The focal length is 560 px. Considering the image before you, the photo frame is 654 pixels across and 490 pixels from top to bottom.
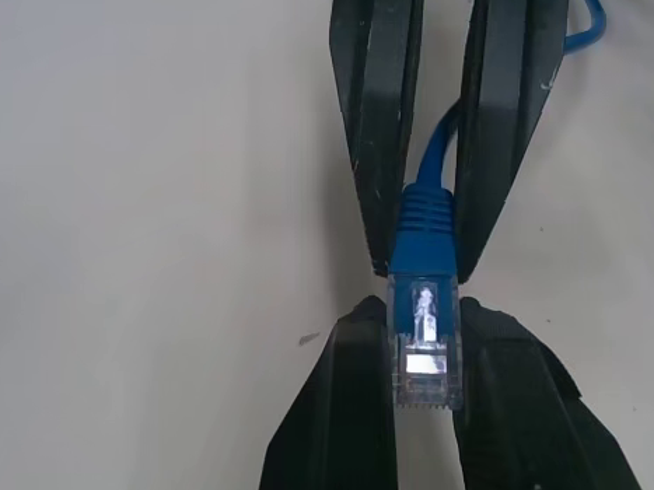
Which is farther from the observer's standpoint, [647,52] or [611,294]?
[647,52]

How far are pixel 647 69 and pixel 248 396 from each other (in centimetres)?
18.9

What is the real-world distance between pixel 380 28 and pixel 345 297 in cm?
9.0

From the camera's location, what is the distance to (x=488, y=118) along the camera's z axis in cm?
9.5

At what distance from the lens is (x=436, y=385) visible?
8.3 cm

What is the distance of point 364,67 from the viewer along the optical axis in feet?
0.32

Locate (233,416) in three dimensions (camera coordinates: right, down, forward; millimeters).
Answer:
(-26, 47, 152)

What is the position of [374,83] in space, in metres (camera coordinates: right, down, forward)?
(0.008, -0.028, 0.096)

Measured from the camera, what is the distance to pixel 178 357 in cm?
16.8

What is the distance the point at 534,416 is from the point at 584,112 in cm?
16.6

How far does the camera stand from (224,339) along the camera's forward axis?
16.9 cm

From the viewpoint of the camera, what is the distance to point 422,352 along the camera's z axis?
8.5 cm

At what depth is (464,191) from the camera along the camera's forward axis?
0.314 ft

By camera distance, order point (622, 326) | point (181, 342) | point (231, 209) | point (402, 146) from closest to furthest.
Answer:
1. point (402, 146)
2. point (622, 326)
3. point (181, 342)
4. point (231, 209)

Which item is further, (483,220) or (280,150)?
(280,150)

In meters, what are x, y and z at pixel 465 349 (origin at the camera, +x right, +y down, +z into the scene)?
(0.021, 0.016, 0.081)

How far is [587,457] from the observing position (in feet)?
0.19

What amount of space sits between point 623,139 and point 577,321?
0.08 meters

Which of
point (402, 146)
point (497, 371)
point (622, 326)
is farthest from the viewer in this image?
point (622, 326)

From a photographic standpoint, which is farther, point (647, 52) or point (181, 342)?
point (647, 52)

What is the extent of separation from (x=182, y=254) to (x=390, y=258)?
11.5 cm

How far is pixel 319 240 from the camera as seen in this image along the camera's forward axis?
18.5cm
